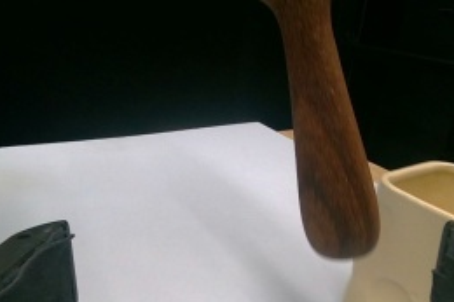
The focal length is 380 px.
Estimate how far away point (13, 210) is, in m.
0.372
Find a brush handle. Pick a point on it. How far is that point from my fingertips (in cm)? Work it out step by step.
Where the fingertips would meet: pixel (251, 231), depth: about 11.2 cm
Brush handle: pixel (334, 175), depth: about 15.0 cm
Forward = object depth - fingertip depth = 15.0 - 11.2 = 3.8 cm
Right of the fingertips: about 3.6 cm
Down from the fingertips: about -2.0 cm
Distance = sqrt(forward^2 + right^2 + down^2) = sqrt(3.8^2 + 3.6^2 + (-2.0)^2) = 5.6 cm
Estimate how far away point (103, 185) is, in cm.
43.0
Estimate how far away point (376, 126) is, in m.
1.549
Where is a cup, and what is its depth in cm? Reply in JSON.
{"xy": [433, 192], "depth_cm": 26.0}
